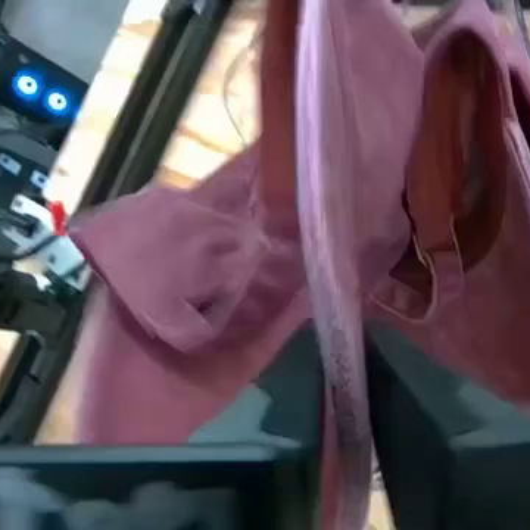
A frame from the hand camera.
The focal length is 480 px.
Shift needed to aim at the maroon hat at (329, 317), excluding any forward motion?
0.6 cm to the left, 1.7 cm up
